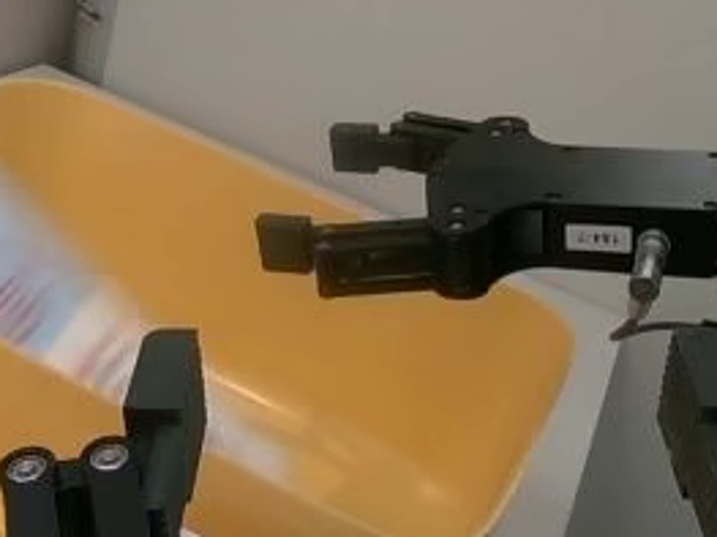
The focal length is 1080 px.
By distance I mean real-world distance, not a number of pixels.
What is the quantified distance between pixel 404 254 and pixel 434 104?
431 millimetres

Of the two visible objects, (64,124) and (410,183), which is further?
(410,183)

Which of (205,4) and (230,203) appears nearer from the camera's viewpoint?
(230,203)

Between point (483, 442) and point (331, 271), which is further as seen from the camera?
point (483, 442)

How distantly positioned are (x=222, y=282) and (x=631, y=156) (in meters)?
0.25

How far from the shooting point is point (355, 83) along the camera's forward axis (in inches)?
29.72

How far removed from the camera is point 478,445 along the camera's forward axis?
50.9cm

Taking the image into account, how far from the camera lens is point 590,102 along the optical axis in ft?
2.28

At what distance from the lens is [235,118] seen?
80.2cm

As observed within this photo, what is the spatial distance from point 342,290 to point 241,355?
22.6cm

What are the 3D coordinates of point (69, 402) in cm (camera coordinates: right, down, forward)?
(-8.9, 4.1, 33.6)

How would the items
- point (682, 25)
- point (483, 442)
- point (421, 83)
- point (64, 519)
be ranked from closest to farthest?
point (64, 519) → point (483, 442) → point (682, 25) → point (421, 83)

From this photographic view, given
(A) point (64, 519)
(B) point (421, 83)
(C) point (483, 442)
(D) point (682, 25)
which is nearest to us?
(A) point (64, 519)

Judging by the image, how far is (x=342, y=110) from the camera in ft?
2.52

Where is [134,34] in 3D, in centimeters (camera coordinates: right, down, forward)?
(-16.9, -17.8, 81.5)

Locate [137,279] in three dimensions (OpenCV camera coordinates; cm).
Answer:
(-11.1, 0.5, 54.6)

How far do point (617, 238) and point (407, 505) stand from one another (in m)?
0.23

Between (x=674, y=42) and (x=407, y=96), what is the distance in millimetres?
186

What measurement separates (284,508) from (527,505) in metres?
0.27

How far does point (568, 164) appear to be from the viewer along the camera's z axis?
0.35m

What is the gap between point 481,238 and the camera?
1.058ft

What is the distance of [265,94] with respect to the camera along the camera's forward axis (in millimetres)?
786

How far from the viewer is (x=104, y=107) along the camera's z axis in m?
0.53
